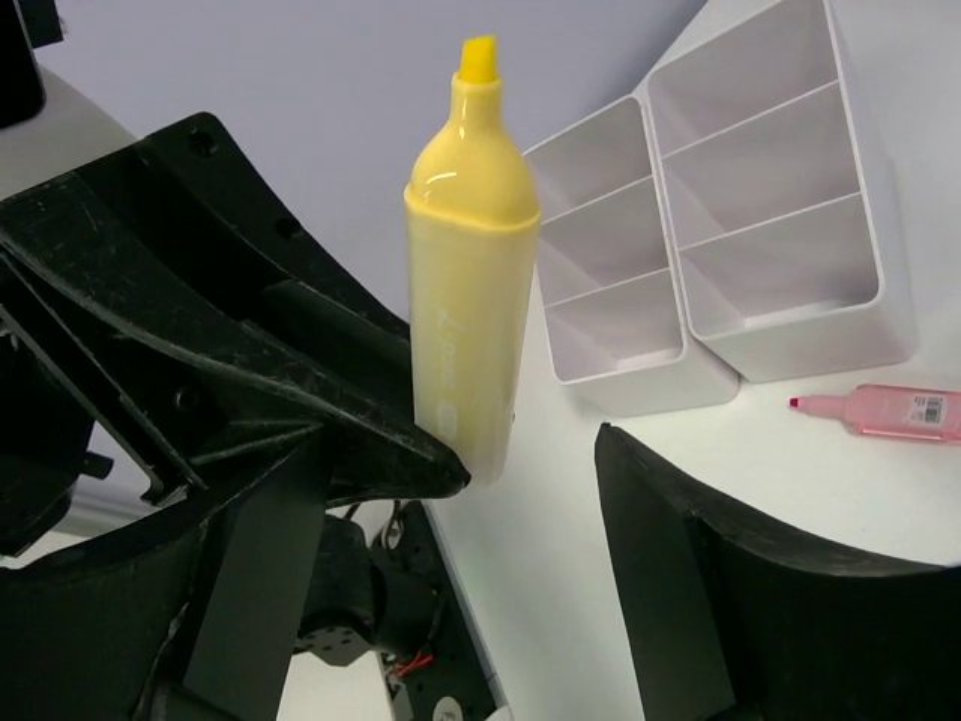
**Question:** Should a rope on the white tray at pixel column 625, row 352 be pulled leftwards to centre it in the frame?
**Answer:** yes

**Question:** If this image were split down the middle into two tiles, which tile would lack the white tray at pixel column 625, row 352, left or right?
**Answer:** left

